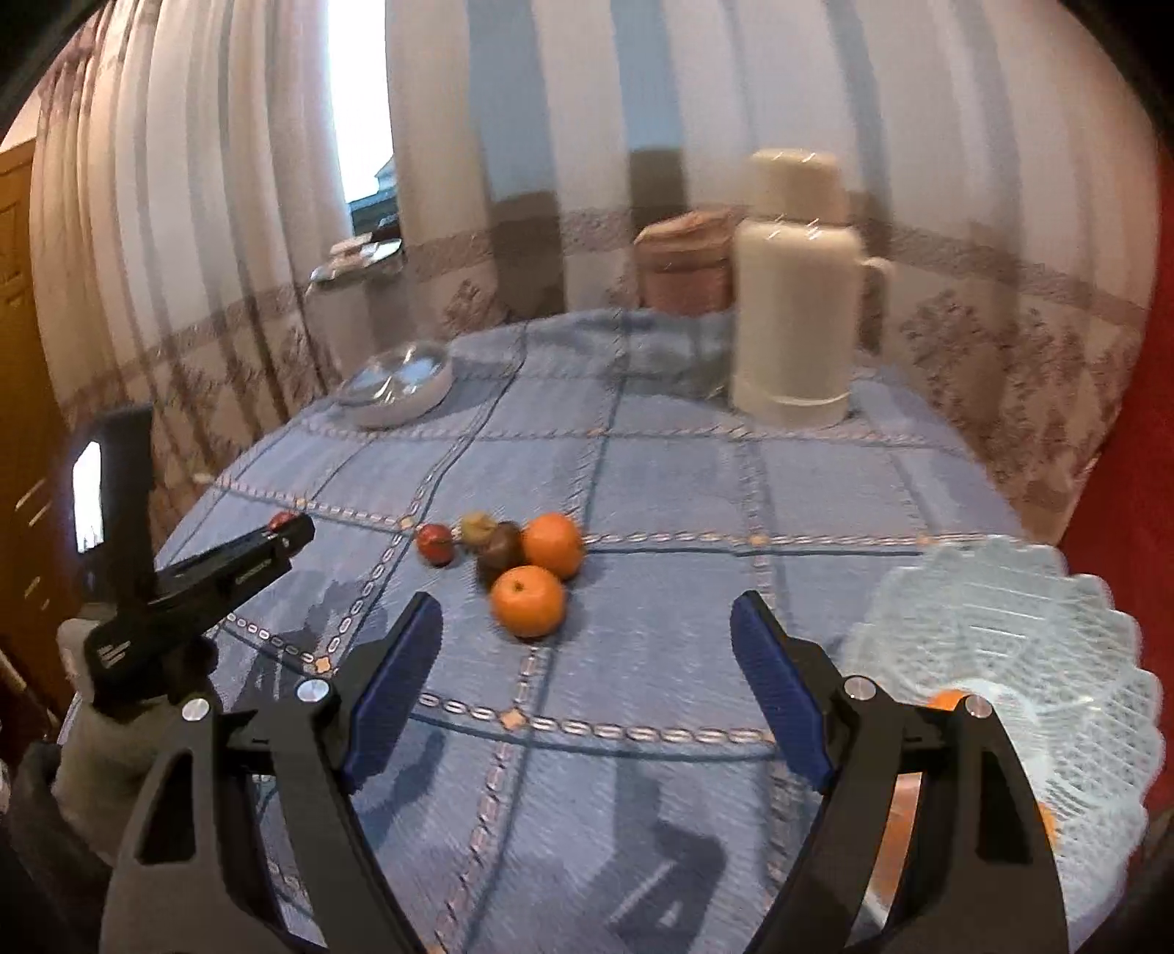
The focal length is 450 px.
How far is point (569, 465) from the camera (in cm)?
35.9
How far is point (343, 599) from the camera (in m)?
0.271
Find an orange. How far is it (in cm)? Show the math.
Position in the image: (527, 597)
Opposite edges: (500, 575), (557, 626)
Span in the image = √((557 - 500)² + (626 - 575)²) = 76 px
Actual span ≈ 4.0 cm
Distance = focal length · actual span / span in the image = 450 · 4.0 / 76 = 23.7 cm
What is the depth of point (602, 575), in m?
0.269
